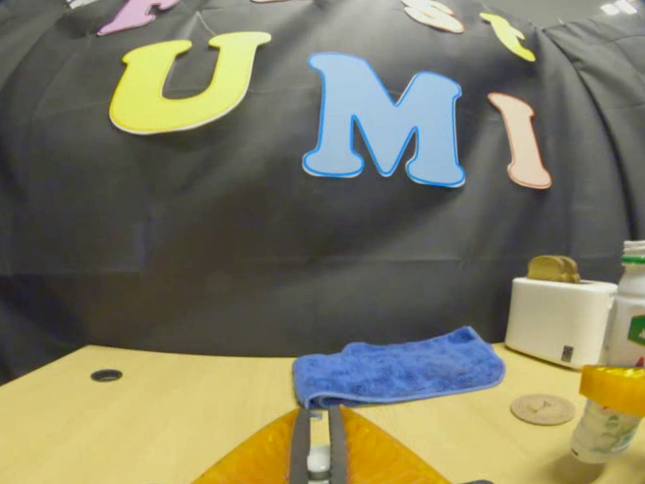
Depth estimate for point column 428, row 156, please. Measure in metres. Number only. 0.61
Report the depth value at point column 134, row 178. Measure in metres. Number only. 0.52
what depth is point column 376, row 480 at
Measure in metres. Number only. 0.06
Estimate the real-world distance between point column 52, row 323 and point column 376, row 480. Measure in metres. Number only. 0.77
So how far away from us is point column 107, row 94 in this picture in metres? Number only. 0.51
Quick one: depth of point column 302, row 222 in metres? Number only. 0.57
